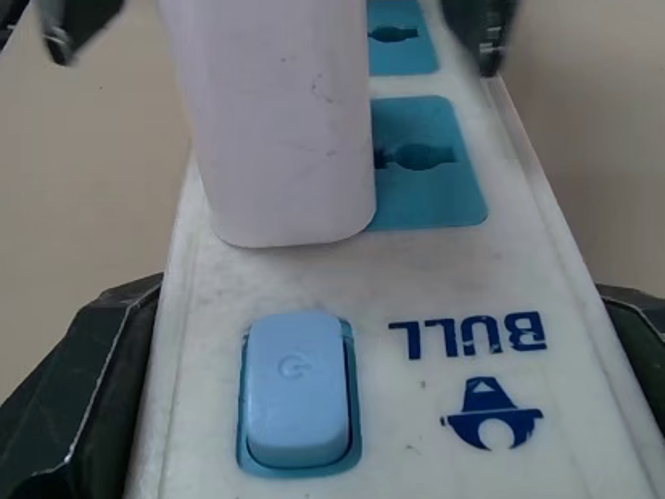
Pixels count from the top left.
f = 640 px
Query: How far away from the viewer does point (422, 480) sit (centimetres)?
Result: 6.5
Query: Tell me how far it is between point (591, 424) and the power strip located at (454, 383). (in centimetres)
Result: 1.5
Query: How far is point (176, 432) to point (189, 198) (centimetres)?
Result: 3.5
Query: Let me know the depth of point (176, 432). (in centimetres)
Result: 6.6
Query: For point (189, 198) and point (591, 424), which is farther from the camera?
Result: point (189, 198)
